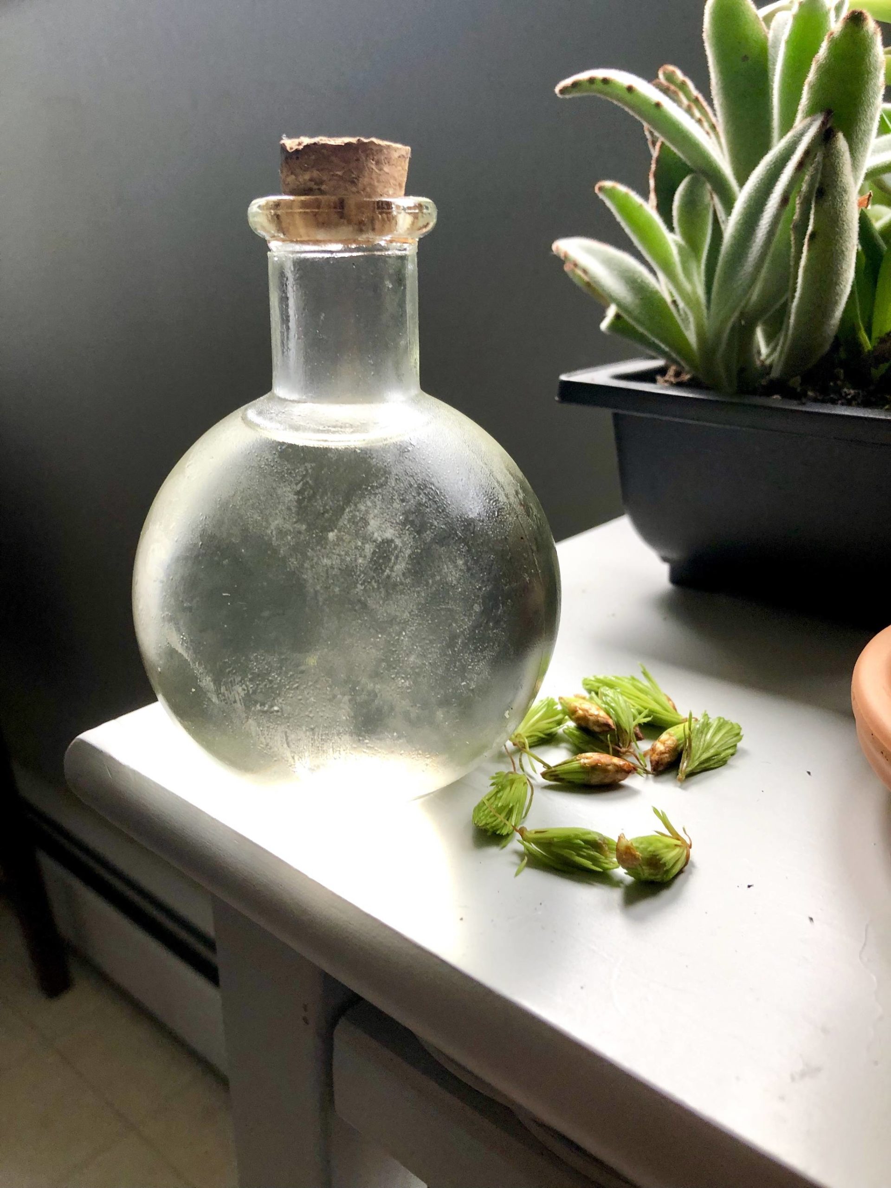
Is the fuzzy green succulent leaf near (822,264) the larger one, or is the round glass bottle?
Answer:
The round glass bottle
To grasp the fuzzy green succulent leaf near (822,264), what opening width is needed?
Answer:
1.3 cm
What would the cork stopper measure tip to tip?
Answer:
2.5 cm
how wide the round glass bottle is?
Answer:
8.3 cm
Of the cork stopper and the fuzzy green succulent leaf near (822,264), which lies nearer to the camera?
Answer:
The cork stopper
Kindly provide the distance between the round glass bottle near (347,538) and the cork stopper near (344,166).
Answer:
7.3 cm
